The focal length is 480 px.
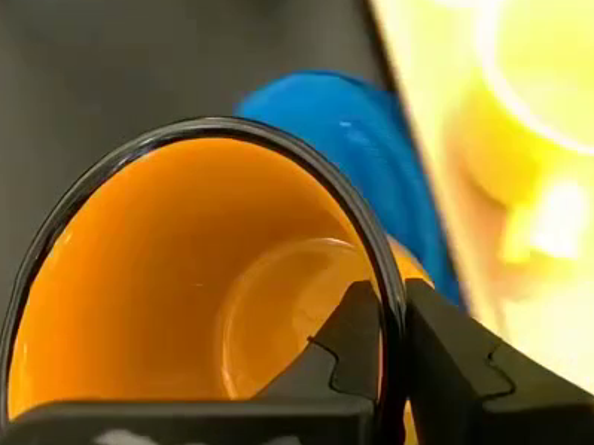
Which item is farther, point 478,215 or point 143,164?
point 478,215

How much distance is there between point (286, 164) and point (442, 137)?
15.7 centimetres

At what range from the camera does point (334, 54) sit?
0.326m

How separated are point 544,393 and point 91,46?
393 millimetres

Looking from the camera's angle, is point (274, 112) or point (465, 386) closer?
point (465, 386)

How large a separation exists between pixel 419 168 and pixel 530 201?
71 mm

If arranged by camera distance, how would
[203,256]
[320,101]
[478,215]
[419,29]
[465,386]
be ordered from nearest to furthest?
1. [465,386]
2. [203,256]
3. [478,215]
4. [419,29]
5. [320,101]

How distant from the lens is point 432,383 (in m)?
0.074

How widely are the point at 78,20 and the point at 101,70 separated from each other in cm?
5.3

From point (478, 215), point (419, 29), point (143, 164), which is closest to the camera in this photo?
point (143, 164)

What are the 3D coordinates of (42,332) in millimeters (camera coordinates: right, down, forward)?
(-62, 27, 123)

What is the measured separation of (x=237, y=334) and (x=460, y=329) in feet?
0.301

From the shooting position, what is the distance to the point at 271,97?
0.320m

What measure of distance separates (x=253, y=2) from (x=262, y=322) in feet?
0.905

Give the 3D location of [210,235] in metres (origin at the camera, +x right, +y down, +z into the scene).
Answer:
(-0.025, 0.004, 0.144)

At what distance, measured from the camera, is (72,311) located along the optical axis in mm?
129

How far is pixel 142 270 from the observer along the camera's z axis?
0.140 m

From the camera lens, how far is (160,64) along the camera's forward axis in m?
0.353

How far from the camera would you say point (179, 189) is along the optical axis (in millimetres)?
131

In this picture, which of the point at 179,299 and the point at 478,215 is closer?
the point at 179,299

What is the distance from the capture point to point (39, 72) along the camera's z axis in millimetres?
373

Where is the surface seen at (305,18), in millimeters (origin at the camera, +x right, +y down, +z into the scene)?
(7, -144, 338)

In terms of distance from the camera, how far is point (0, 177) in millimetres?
354
